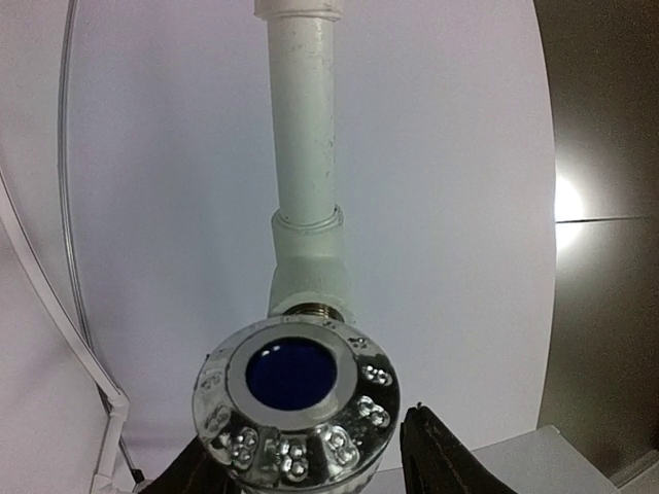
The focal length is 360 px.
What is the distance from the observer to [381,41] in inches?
21.43

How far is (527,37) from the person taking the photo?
56.8 cm

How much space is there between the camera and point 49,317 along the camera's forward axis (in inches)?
16.43

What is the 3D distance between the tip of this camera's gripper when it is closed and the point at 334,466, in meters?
0.048

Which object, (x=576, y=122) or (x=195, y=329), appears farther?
(x=576, y=122)

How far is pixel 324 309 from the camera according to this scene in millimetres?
136

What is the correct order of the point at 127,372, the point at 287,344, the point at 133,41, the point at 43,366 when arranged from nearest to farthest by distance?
the point at 287,344
the point at 43,366
the point at 133,41
the point at 127,372

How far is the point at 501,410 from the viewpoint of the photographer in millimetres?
673

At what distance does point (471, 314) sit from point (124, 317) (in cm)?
64.3

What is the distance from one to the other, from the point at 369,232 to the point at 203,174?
11.39 inches

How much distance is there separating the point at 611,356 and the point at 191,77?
122.0 cm

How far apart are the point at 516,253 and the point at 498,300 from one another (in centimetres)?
9.7

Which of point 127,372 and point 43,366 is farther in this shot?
point 127,372

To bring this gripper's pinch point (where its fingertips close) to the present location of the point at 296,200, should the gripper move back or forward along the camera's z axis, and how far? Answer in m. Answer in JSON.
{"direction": "forward", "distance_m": 0.049}

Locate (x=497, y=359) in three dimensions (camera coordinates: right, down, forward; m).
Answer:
(0.366, 0.233, 0.653)

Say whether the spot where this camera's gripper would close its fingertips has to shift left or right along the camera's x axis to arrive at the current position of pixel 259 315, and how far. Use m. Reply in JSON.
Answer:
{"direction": "left", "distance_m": 0.107}

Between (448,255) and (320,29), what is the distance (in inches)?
21.92

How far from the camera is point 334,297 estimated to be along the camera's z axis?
14.0 cm

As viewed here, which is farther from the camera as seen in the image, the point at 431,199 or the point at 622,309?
the point at 622,309

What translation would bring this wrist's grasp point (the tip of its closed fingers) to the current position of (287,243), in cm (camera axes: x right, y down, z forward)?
(-1.7, -5.3, 6.0)

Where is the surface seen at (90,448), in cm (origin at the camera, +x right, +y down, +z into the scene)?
(-39.1, 33.8, 44.4)

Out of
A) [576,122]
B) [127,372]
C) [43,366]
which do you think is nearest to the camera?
[43,366]

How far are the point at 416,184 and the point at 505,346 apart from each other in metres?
0.386

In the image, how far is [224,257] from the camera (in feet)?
1.864

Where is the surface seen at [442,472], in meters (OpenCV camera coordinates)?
(0.028, 0.052, 0.067)

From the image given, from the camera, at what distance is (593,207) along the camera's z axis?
67.2 cm

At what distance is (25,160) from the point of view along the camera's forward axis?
0.379m
